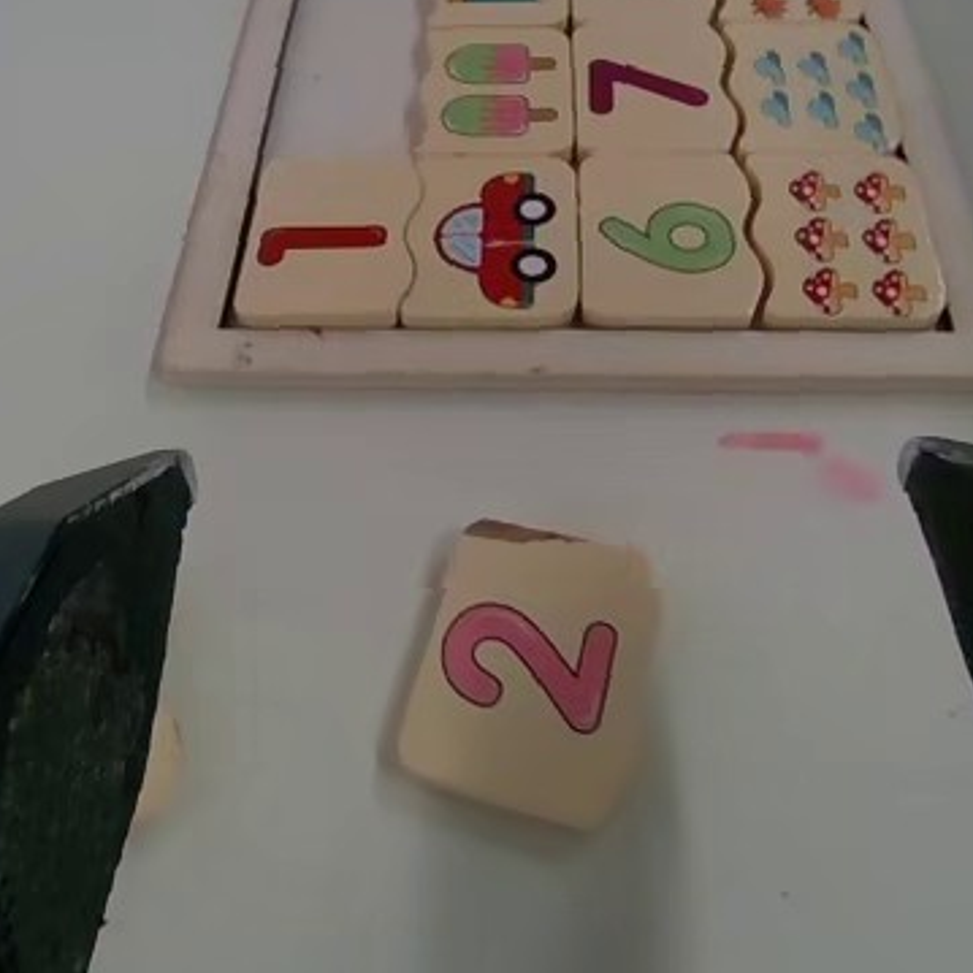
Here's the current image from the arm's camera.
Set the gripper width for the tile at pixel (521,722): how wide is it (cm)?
Around 2.7 centimeters
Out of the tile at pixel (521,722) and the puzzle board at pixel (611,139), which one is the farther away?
The puzzle board
